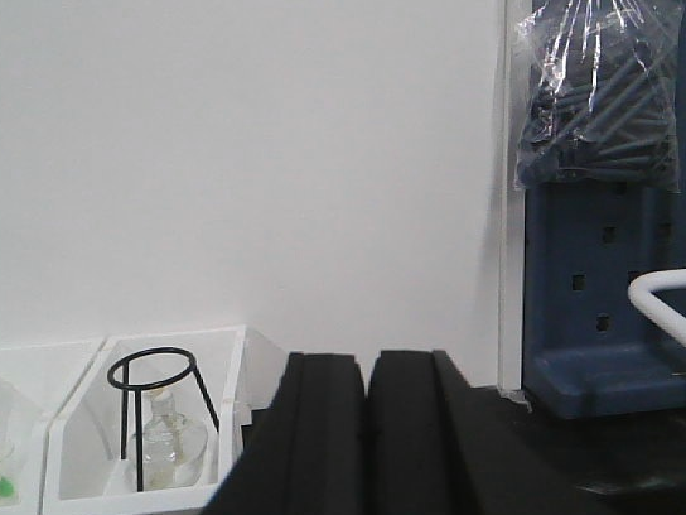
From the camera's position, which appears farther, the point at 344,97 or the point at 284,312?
the point at 284,312

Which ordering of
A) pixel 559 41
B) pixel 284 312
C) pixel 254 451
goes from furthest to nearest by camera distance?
pixel 284 312, pixel 559 41, pixel 254 451

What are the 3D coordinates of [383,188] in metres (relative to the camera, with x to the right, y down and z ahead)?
(0.047, -0.079, 0.717)

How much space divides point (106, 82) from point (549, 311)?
56.0 centimetres

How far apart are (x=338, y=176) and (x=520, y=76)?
228mm

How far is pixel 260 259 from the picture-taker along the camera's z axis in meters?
0.728

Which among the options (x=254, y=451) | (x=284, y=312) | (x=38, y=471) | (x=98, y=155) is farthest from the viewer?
(x=284, y=312)

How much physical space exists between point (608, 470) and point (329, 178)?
0.420 metres

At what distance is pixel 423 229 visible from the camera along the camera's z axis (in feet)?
2.414

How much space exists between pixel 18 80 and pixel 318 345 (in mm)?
434

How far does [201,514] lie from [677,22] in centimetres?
71.6

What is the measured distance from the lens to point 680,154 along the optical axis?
0.706m

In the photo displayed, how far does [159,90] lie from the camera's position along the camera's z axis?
663 millimetres

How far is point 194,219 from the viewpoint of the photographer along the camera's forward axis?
2.321 feet

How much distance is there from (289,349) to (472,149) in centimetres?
32.2

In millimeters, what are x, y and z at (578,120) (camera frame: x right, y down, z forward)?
(236, -138, 619)

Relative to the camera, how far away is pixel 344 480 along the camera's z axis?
0.082 m

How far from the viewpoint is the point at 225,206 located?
27.80 inches

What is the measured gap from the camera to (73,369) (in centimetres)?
66.0

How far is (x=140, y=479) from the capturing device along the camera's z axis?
585mm

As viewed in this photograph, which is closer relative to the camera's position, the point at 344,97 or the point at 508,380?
the point at 344,97

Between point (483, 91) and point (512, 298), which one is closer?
point (483, 91)

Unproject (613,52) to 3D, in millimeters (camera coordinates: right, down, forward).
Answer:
(275, -208, 623)
